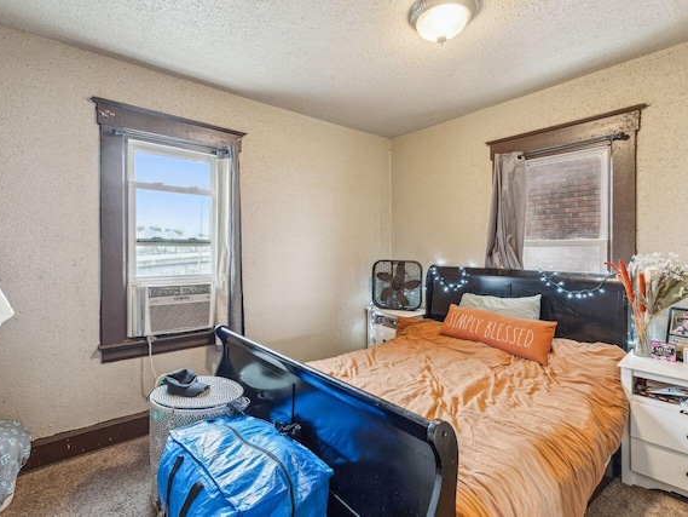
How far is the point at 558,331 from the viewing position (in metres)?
2.57

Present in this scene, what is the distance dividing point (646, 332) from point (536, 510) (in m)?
1.52

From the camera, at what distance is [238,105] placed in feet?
9.37

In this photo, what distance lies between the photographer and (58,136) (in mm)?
2094

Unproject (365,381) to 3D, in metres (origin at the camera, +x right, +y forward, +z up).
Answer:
(0.11, 1.94, -0.66)

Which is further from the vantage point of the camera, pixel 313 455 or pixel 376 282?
pixel 376 282

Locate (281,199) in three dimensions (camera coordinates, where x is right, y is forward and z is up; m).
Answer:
(-0.55, 3.12, 0.51)

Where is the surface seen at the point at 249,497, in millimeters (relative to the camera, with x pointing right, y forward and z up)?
(-278, 1051, -699)

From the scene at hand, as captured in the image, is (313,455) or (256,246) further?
(256,246)

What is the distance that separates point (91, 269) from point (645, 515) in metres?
3.27

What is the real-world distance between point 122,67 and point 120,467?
2.48 metres

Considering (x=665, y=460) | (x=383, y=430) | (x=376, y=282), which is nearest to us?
(x=383, y=430)

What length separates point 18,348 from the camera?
1.99 metres

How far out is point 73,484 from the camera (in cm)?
189

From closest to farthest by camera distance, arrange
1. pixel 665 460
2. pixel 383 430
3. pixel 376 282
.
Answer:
pixel 383 430
pixel 665 460
pixel 376 282

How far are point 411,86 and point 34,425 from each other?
3.31m

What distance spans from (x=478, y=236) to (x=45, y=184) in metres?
3.18

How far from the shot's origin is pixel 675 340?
215 centimetres

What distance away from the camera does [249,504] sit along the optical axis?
1.03 m

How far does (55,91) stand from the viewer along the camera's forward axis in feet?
6.82

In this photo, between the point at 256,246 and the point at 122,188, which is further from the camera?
the point at 256,246

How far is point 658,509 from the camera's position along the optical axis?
182 centimetres

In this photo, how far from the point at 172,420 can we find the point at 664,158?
320 cm
